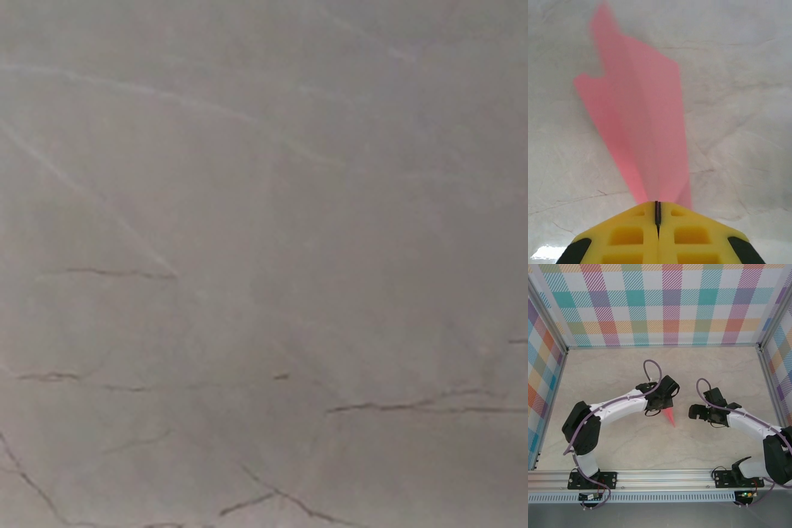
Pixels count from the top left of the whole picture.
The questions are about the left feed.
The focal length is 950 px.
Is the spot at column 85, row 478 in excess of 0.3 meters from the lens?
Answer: no
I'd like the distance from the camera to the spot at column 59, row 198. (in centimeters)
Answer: 15.6 centimeters
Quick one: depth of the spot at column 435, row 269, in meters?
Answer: 0.131 meters
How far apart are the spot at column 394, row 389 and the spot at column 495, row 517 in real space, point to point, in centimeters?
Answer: 2.3 centimeters
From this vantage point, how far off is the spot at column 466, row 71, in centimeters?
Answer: 13.1 centimeters
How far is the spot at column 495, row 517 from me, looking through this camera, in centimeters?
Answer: 12.6 centimeters
